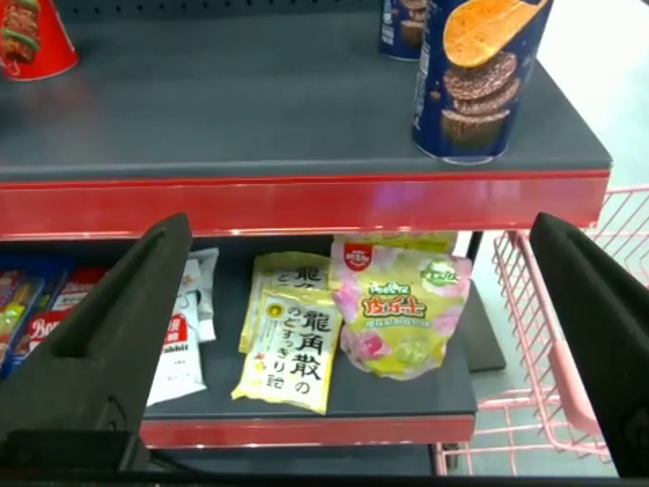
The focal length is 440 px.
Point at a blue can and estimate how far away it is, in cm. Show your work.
Location: (475, 75)
Edges: (419, 70), (524, 85)
Size in pixels = sqrt((524 - 419)**2 + (85 - 70)**2) = 106 px
True size ~ 6.0 cm
Distance from the camera = focal length * true size / size in pixels = 440 * 6.0 / 106 = 24.9 cm
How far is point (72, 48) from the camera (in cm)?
42.8
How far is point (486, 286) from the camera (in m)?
1.308
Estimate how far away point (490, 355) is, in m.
1.150
